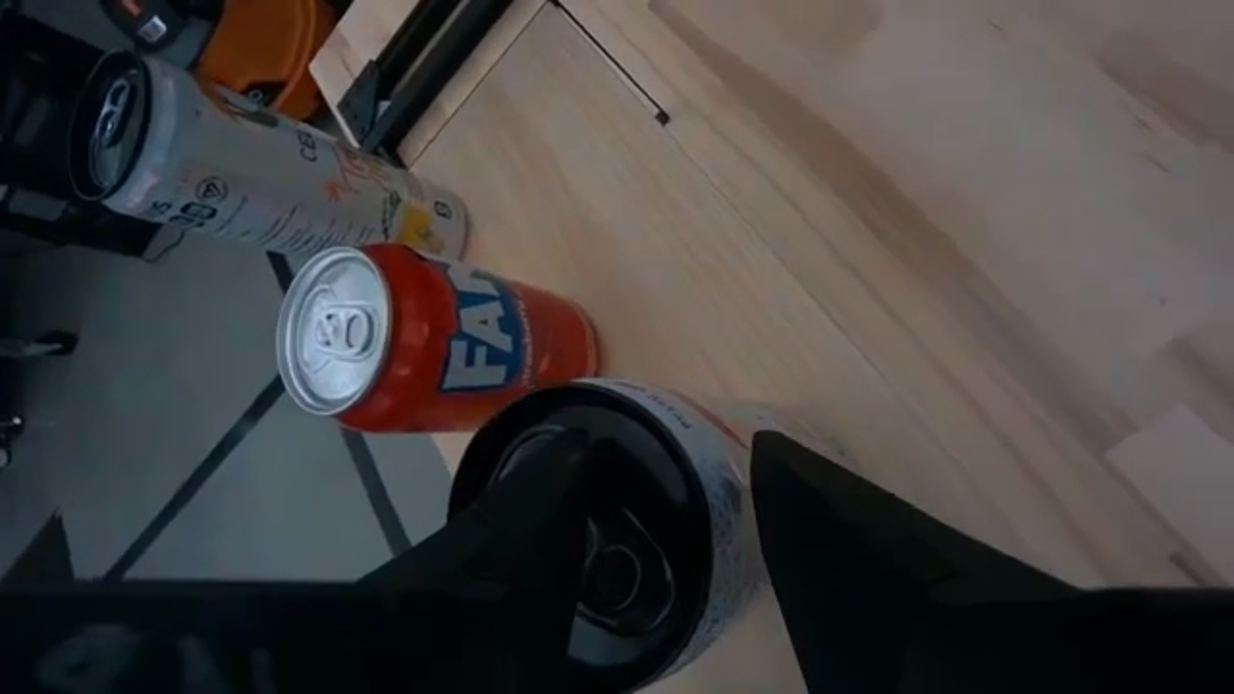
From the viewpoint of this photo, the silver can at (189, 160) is 21.4cm away.
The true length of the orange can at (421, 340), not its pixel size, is 12.4cm.
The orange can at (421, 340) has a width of 5.8cm.
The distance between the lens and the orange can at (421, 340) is 19.1cm.
